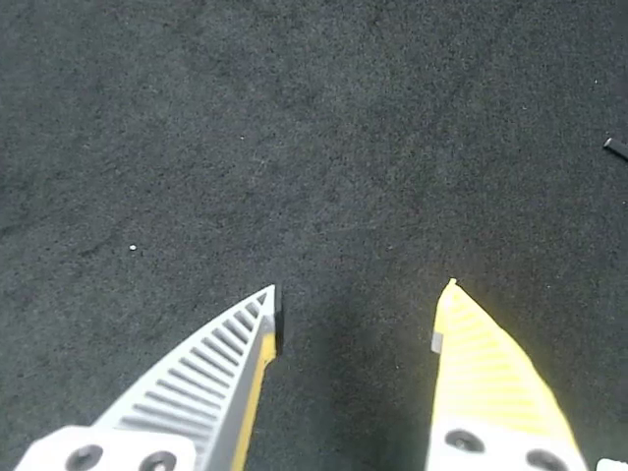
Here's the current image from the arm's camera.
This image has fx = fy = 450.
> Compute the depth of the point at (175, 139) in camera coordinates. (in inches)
7.3 in.
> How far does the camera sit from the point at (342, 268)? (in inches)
7.2 in.
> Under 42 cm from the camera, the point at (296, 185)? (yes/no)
Yes.
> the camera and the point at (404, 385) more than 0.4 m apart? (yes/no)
No.
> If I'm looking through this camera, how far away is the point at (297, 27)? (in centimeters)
20.7 cm.
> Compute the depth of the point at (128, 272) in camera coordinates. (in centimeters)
17.1 cm.
